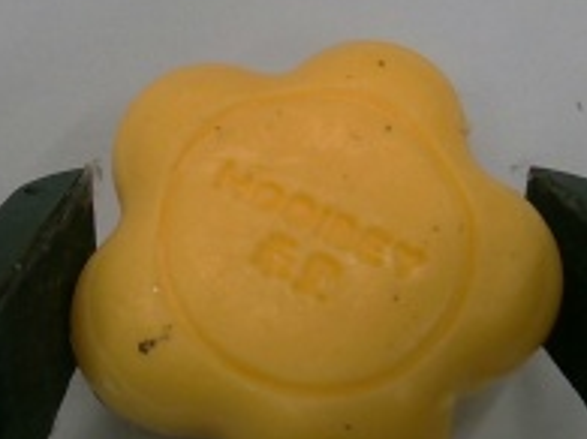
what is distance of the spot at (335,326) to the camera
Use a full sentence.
The scene depth at the spot at (335,326) is 8.1 centimeters.
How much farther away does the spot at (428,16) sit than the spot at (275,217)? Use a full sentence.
Compared with the spot at (275,217), the spot at (428,16) is farther from the lens by 6.4 centimeters.
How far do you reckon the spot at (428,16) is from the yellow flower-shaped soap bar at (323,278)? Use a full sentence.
The distance from the spot at (428,16) to the yellow flower-shaped soap bar at (323,278) is 7.7 centimeters.
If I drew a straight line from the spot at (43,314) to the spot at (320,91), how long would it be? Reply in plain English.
Straight-line distance, the spot at (43,314) to the spot at (320,91): 4.1 centimeters.
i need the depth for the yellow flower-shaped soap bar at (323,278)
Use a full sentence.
The distance between the camera and the yellow flower-shaped soap bar at (323,278) comes out to 7.9 centimeters.
